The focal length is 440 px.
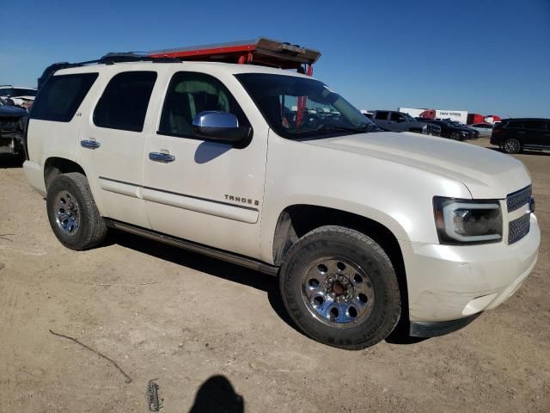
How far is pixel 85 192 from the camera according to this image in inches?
171

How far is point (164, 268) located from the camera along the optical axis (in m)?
4.36

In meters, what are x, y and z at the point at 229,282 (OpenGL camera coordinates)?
(-0.43, -0.70, -4.10)

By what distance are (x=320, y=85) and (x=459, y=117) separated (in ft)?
206

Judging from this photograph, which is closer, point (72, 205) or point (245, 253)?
point (245, 253)

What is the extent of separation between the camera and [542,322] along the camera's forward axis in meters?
3.48

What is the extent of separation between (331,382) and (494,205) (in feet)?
4.74

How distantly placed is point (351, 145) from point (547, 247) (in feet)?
11.9

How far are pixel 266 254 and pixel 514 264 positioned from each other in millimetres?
1613

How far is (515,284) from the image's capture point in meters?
2.84

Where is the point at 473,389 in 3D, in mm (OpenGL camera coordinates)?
(1205, -1106, -2680)

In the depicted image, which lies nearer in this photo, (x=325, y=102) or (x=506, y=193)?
(x=506, y=193)

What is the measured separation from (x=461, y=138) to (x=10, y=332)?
96.4ft

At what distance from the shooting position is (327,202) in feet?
9.34

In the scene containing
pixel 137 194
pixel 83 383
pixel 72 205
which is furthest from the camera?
pixel 72 205

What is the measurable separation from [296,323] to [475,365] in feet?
4.03

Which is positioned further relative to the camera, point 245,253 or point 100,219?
point 100,219

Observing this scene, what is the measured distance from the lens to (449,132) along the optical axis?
28.6 meters

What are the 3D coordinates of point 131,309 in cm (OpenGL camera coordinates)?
(-114, -82, -352)

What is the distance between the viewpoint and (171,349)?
2.99 metres

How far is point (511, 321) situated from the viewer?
349 cm

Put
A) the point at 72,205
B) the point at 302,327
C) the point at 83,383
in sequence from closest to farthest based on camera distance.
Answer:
1. the point at 83,383
2. the point at 302,327
3. the point at 72,205

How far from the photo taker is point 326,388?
8.70ft
